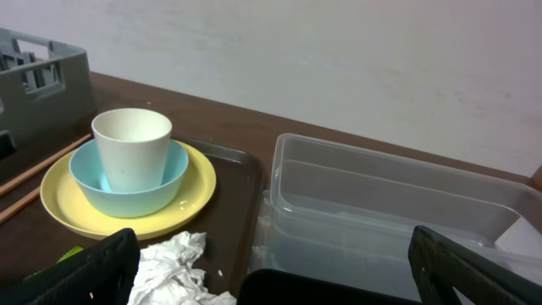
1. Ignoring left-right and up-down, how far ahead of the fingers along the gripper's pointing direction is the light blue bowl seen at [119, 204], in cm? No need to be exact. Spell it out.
Fifteen centimetres
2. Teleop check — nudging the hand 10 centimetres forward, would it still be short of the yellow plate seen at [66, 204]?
Yes
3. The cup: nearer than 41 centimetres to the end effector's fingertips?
Yes
